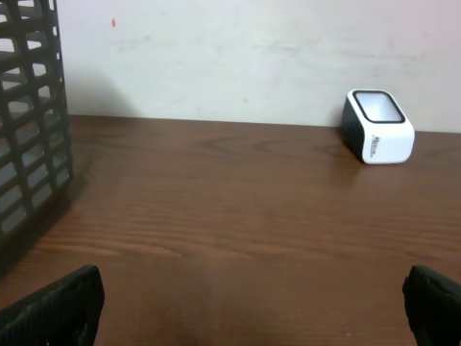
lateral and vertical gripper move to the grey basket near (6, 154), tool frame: 19.8 cm to the left and 2.4 cm down
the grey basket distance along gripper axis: 16.0 cm
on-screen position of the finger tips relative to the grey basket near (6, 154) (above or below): below
